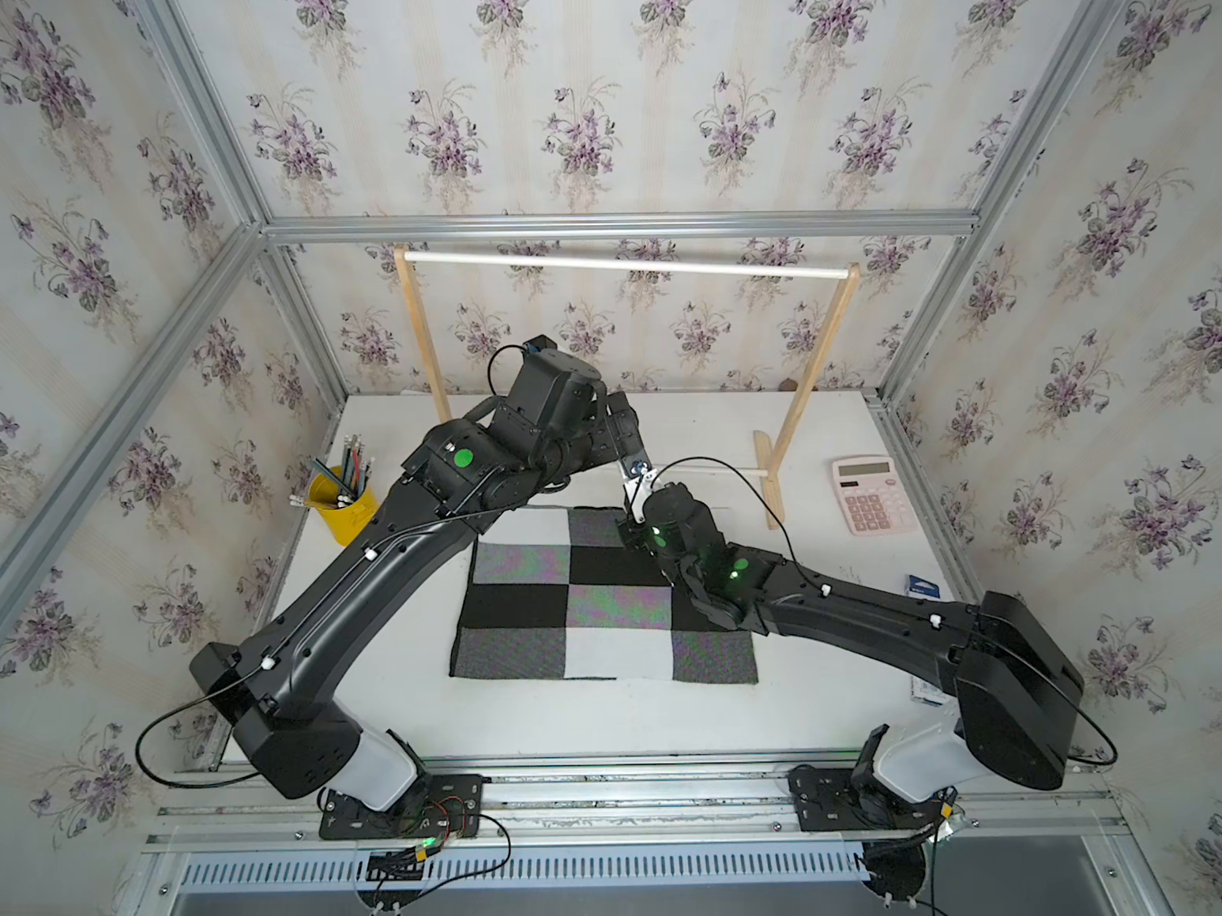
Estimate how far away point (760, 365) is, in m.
1.234
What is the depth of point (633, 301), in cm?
112.3
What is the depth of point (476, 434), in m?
0.460
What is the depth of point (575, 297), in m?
1.111
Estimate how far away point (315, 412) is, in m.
1.187
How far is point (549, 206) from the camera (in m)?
0.972
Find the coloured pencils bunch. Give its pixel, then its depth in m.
(348, 487), 0.957 m
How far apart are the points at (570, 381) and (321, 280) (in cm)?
83.0
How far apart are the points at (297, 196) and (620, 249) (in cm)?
54.5
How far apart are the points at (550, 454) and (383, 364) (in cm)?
84.5
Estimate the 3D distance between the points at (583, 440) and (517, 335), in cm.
65.3
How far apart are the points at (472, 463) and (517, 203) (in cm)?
68.2
